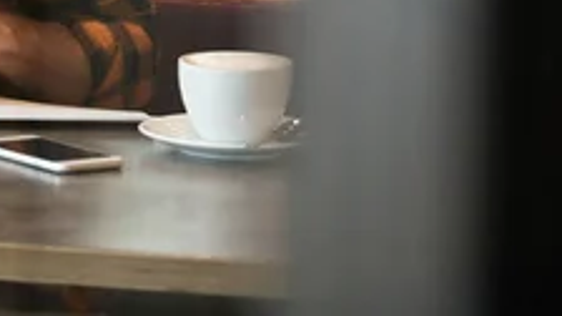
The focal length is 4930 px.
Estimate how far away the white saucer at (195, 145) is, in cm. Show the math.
Opposite edges: (137, 129), (301, 132)
True span ~ 14.3 cm
Apparent span = sqrt((301 - 137)**2 + (132 - 129)**2) = 164 px
Depth = focal length * true span / apparent span = 4930 * 14.3 / 164 = 429.9 cm
